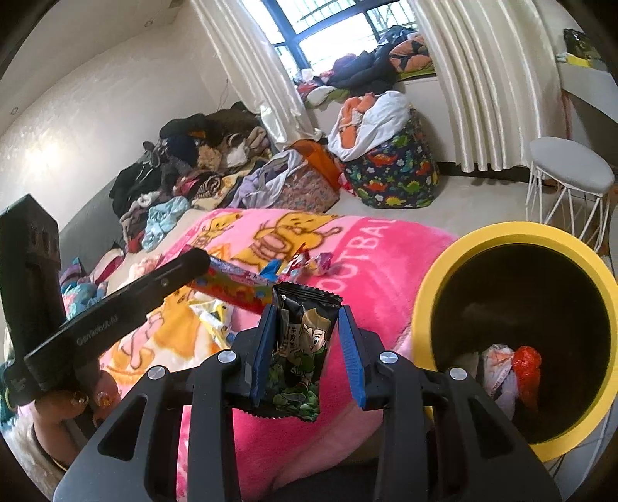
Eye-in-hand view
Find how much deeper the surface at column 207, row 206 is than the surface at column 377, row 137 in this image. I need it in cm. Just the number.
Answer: 58.4
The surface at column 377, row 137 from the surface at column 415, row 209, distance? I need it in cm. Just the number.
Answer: 44.8
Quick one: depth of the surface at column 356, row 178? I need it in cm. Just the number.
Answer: 121.4
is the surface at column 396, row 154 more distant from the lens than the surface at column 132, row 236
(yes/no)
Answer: No.
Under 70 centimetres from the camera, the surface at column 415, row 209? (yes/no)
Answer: No.
